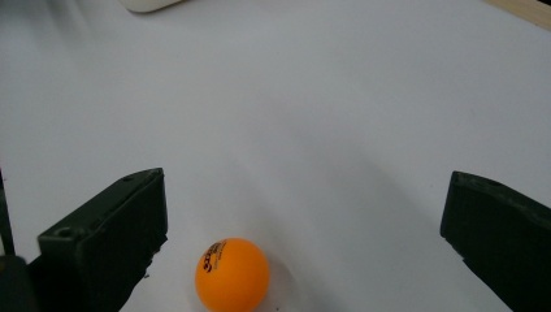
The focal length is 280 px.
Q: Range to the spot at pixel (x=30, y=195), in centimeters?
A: About 21 centimeters.
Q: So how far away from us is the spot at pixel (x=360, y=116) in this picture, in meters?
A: About 0.24 meters.
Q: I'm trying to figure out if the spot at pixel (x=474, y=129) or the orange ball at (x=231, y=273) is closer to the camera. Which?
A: The orange ball at (x=231, y=273).
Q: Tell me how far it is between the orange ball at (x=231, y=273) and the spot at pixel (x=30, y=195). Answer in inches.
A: About 7 inches.
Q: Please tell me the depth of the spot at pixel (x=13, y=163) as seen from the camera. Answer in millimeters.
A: About 226 millimeters.
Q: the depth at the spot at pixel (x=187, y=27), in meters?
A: About 0.32 meters.
